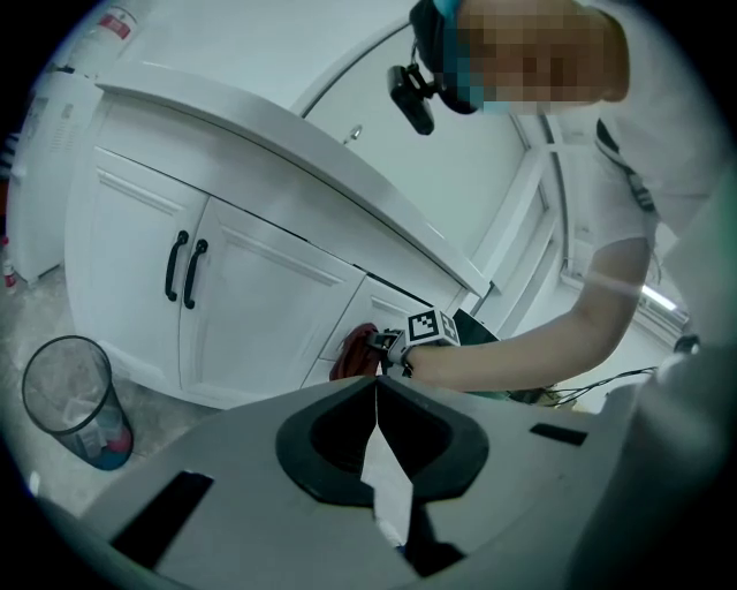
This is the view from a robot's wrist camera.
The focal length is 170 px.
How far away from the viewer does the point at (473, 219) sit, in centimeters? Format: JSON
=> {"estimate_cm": 122.0}
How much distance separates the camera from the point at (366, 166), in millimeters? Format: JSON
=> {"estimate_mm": 214}
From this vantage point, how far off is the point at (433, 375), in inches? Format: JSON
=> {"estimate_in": 9.7}
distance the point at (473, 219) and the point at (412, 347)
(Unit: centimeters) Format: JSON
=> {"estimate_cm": 138.8}
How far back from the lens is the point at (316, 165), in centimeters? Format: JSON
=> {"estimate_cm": 19.0}
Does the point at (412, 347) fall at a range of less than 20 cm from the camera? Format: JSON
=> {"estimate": false}
